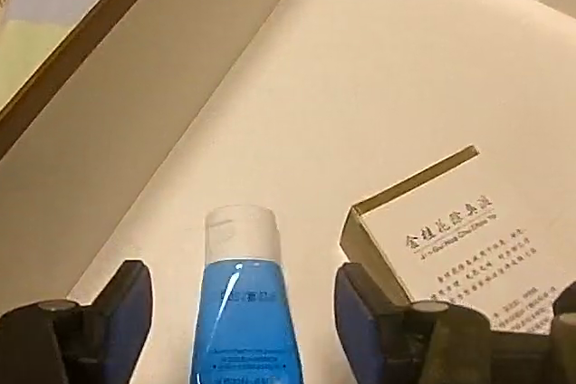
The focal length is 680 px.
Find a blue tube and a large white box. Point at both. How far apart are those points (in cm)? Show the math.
Blue tube: pixel (251, 342), depth ≈ 23.0 cm
Large white box: pixel (169, 43), depth ≈ 23.9 cm
Difference across the image ≈ 11.0 cm
Depth difference = 23.9 − 23.0 = 0.9 cm
Total distance = √(difference across the image² + depth difference²) = √(11.0² + 0.9²) = 11.0 cm
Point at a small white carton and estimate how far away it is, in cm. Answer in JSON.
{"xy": [452, 252], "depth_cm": 23.4}
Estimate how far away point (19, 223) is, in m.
0.194
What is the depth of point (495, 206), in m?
0.244
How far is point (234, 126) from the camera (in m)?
0.304
